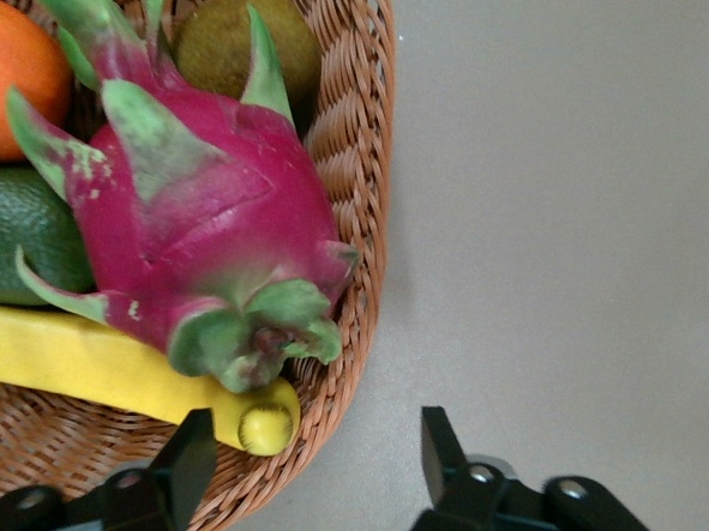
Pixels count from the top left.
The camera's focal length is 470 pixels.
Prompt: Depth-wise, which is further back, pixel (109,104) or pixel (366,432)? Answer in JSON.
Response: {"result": "pixel (366,432)"}

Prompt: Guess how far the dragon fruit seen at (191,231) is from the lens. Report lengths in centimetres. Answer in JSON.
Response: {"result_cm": 14.1}

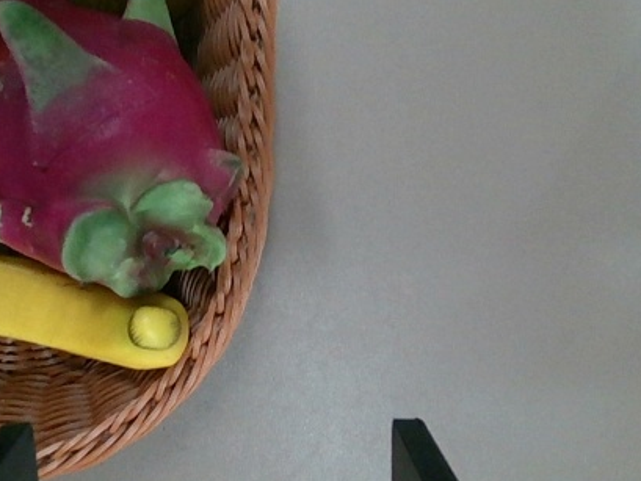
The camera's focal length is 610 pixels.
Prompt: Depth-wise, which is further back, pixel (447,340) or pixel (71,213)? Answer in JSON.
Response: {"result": "pixel (447,340)"}

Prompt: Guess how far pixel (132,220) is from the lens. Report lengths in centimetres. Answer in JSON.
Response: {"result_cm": 19.8}

